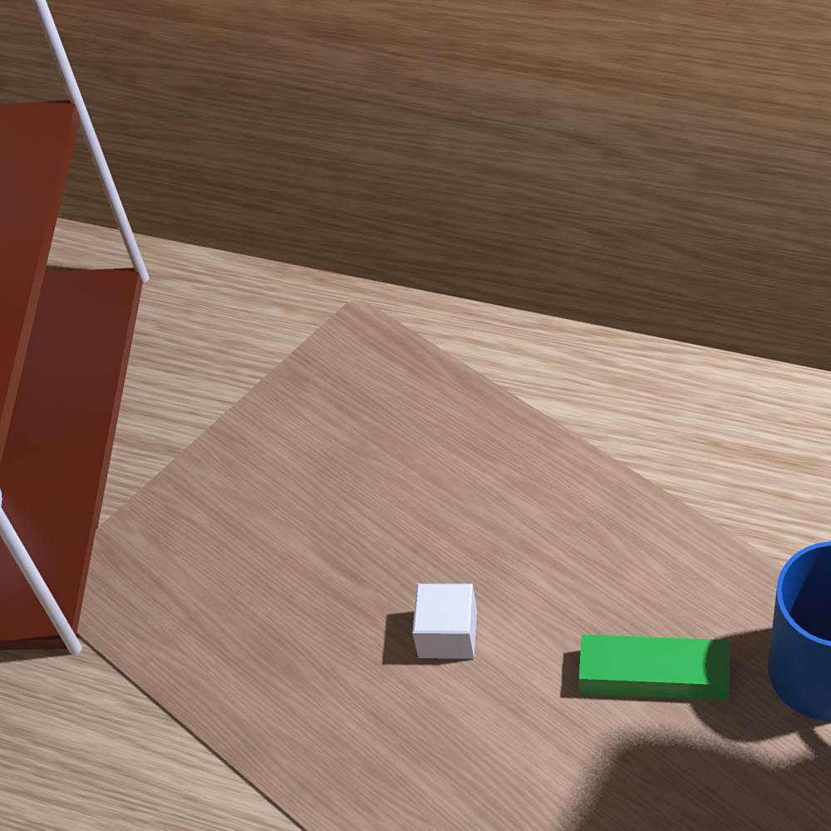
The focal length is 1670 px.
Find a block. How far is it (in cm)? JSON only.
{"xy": [655, 666], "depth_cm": 107.7}
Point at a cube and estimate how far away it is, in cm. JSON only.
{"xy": [445, 621], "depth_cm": 109.6}
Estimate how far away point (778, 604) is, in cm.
100.9
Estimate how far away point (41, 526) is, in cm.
121.3
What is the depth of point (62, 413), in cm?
127.3
